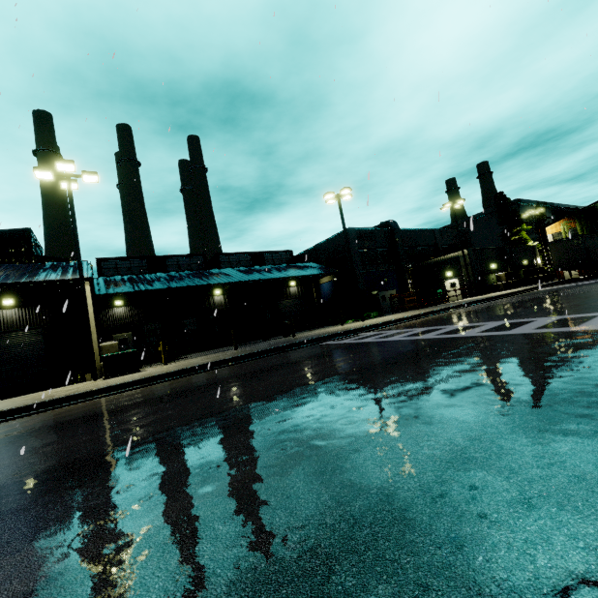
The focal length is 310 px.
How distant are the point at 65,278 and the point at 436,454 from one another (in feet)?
65.1

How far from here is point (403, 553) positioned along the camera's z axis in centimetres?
164

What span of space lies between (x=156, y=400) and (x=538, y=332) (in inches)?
364

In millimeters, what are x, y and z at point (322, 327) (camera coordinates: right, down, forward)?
(2317, 2788, 30062)

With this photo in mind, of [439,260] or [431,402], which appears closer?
[431,402]

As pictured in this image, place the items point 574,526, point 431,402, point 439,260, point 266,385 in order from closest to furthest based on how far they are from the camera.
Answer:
point 574,526 < point 431,402 < point 266,385 < point 439,260

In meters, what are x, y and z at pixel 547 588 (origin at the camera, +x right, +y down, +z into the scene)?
(1.05, 1.22, 1.31)

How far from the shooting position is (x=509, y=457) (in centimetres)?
234

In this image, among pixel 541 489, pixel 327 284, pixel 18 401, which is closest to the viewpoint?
pixel 541 489

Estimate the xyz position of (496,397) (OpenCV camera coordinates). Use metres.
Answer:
(2.30, 1.14, 3.60)

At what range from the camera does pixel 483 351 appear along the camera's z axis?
620cm

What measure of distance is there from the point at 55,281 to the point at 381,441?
754 inches

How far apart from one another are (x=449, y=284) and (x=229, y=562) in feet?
119

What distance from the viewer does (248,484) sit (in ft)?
8.74

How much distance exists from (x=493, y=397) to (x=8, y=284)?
20388 mm

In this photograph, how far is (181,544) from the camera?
204 cm

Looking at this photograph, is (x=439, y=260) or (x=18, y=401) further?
(x=439, y=260)

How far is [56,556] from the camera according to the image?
2.16 metres

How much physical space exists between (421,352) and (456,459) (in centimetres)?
520

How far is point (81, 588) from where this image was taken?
1813 mm

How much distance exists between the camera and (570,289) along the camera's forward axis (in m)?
19.7

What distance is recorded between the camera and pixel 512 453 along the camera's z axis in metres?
2.38

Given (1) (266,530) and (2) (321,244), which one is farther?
(2) (321,244)
